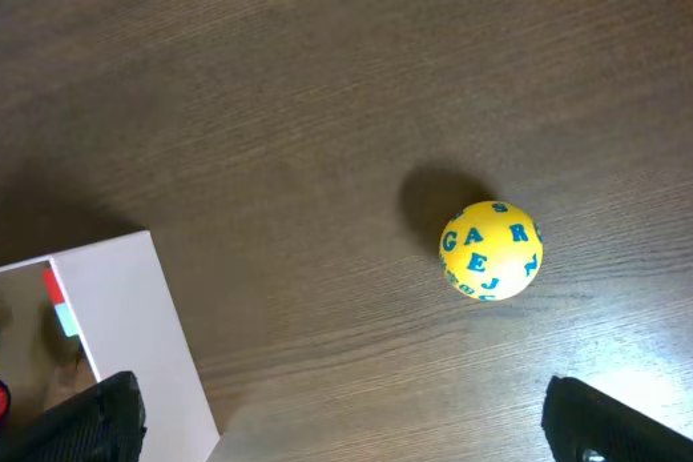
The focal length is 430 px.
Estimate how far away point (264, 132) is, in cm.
32.3
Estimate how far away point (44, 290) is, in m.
0.355
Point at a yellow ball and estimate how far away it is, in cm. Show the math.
Location: (492, 252)
Edges: (440, 250), (542, 250)
Span in the image = 542 - 440 = 102 px
Real span ≈ 6.2 cm
Depth = focal length * real span / span in the image = 430 * 6.2 / 102 = 26.1 cm
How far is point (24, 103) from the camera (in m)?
0.333
